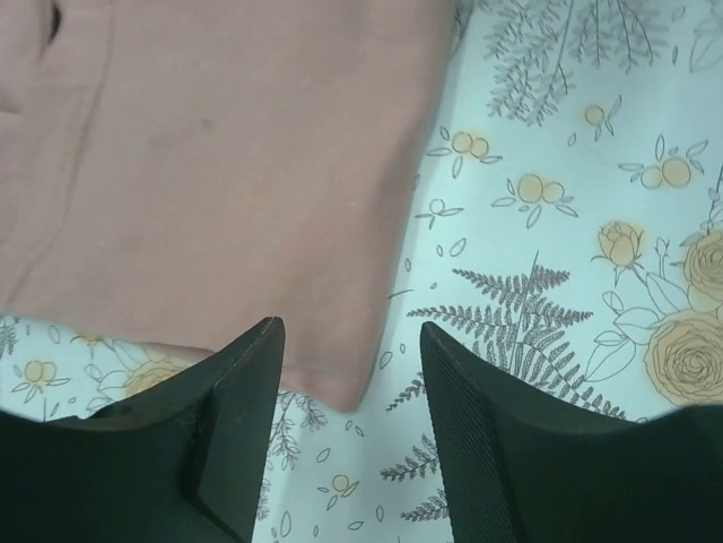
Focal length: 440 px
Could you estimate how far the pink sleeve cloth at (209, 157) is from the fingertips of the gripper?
12 cm
